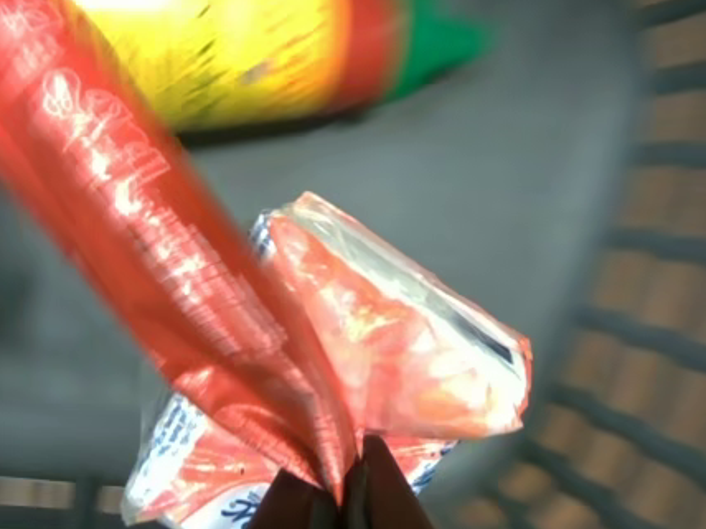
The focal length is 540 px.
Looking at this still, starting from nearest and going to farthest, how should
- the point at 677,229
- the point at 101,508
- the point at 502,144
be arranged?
the point at 101,508, the point at 677,229, the point at 502,144

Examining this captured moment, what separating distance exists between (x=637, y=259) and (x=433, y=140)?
9.2cm

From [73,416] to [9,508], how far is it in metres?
0.034

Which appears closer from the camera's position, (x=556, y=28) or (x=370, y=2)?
(x=370, y=2)

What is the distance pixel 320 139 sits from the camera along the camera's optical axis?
0.196m

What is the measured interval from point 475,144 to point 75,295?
15.8cm

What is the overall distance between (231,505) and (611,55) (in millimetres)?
218

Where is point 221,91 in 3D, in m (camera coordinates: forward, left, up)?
(0.145, 0.036, 0.047)

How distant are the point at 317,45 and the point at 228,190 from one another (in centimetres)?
6.5

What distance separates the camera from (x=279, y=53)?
14.2 cm

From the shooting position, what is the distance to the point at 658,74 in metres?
0.212

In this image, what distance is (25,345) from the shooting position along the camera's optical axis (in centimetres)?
17.6

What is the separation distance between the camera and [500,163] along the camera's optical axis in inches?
8.63

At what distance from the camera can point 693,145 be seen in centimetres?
19.6

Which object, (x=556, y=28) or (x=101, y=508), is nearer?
(x=101, y=508)

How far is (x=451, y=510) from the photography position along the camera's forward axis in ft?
0.756

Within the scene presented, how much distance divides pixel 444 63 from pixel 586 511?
0.176 meters

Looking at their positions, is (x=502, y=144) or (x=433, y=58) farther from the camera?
(x=502, y=144)

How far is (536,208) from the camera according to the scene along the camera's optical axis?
8.96 inches

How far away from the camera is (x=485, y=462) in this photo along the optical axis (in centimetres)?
24.0

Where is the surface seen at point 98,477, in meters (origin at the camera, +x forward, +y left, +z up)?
(0.179, 0.088, -0.073)

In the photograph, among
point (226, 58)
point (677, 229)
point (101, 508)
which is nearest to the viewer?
point (226, 58)

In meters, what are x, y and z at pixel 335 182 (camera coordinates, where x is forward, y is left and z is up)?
(0.200, 0.007, 0.031)
